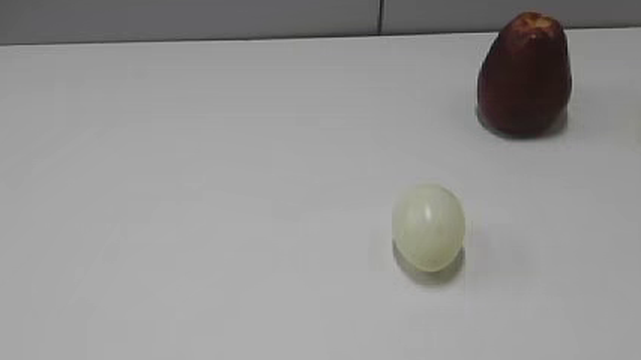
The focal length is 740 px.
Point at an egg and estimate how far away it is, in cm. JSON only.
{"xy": [428, 212], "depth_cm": 44.5}
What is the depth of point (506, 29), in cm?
54.1
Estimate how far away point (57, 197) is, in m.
0.532
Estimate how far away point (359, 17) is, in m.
0.689
